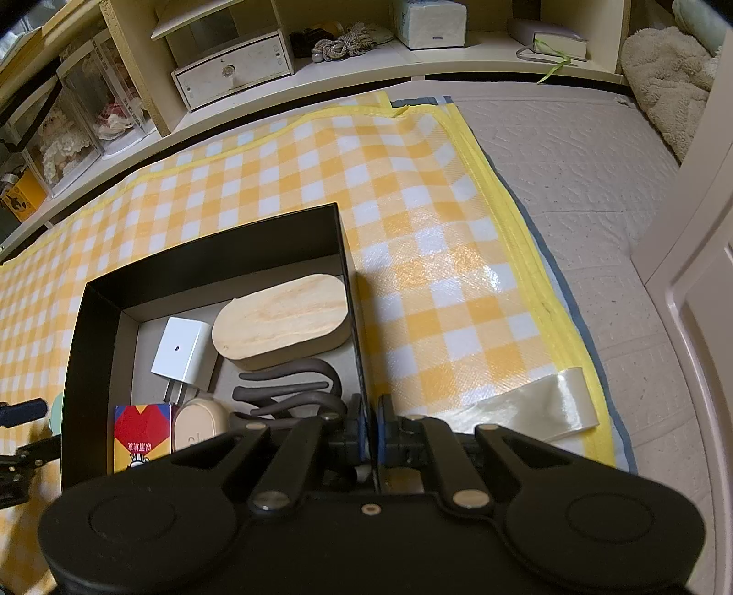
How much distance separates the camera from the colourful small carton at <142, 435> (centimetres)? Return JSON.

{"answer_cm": 18.0}

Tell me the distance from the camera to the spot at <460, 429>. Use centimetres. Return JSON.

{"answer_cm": 17.0}

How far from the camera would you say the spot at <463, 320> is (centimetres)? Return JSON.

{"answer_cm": 20.3}

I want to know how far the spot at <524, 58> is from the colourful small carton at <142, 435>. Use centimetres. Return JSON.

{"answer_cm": 61.1}

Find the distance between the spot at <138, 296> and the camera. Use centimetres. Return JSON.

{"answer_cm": 21.2}

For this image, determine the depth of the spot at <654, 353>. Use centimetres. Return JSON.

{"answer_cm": 19.9}

